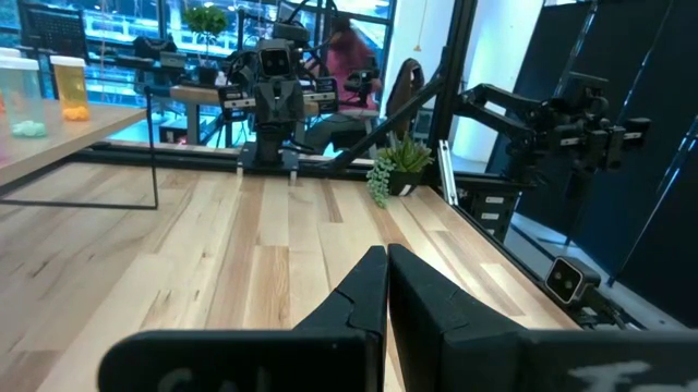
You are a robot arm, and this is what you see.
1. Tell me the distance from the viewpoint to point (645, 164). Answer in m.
About 2.133 meters.
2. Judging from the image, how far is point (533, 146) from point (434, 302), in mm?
About 866 millimeters.
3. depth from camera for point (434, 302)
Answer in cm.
About 6.8 centimeters.
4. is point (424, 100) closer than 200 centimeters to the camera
Yes.
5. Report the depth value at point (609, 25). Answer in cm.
About 238.4 centimeters.
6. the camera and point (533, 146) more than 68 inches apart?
No.
